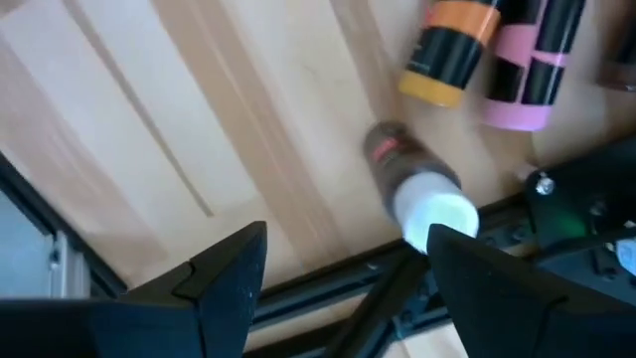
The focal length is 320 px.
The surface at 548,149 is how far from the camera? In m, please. 0.207 m, roughly.
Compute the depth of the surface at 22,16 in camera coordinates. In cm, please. The surface at 22,16 sits about 18.1 cm away.
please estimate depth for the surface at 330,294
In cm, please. It's about 23.3 cm away.
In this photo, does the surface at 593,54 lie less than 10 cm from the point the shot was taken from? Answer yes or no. No.
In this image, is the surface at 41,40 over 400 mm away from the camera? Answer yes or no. No.
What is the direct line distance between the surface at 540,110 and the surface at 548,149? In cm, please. Approximately 5.6 cm.
